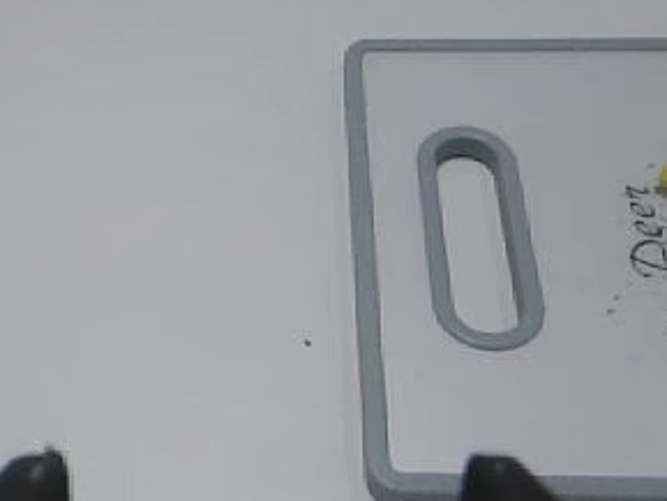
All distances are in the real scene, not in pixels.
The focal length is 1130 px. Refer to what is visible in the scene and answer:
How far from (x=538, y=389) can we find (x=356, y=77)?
0.172 metres

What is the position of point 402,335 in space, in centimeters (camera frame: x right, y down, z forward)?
(2.5, 3.1, 41.4)

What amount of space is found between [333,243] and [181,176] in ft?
0.239

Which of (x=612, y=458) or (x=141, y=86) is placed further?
(x=141, y=86)

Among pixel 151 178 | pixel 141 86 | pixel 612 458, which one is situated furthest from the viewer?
pixel 141 86

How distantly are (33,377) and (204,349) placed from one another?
63 millimetres

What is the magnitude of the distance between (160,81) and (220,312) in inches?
5.31

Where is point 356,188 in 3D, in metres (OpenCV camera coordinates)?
(0.009, -0.025, 0.462)

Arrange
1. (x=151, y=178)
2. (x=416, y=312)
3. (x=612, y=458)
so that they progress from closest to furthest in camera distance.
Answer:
1. (x=612, y=458)
2. (x=416, y=312)
3. (x=151, y=178)

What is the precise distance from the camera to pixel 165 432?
0.391m

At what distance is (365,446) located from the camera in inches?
15.11

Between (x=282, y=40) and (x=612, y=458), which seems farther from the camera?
(x=282, y=40)

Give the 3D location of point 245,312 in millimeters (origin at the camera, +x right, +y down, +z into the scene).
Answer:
(-33, 24, 425)

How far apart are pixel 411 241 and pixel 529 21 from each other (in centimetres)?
15.3

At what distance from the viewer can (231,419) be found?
0.395 metres

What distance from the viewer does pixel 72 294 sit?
0.429 metres

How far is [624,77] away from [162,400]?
0.250 metres

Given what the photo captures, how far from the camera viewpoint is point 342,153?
480mm

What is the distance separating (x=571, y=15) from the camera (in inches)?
21.28

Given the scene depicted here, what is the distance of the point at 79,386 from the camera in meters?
0.402

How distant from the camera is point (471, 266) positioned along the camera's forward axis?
0.437 meters

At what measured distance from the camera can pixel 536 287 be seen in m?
0.427

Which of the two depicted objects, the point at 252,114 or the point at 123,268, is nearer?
the point at 123,268
